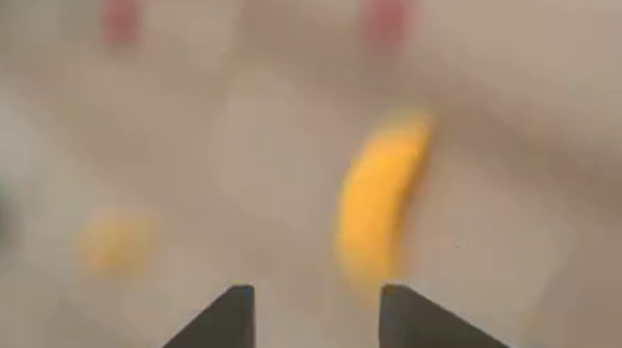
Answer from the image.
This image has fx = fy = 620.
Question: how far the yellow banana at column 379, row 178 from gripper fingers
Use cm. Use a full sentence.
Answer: The distance separating the yellow banana at column 379, row 178 from the fingertips is 25.0 cm.

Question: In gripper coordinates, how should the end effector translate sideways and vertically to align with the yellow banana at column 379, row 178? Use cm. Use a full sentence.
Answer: To line the gripper up with the yellow banana at column 379, row 178 in its own frame, it should move 5.3 cm right and 5.8 cm down.

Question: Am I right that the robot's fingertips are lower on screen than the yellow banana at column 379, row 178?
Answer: Yes.

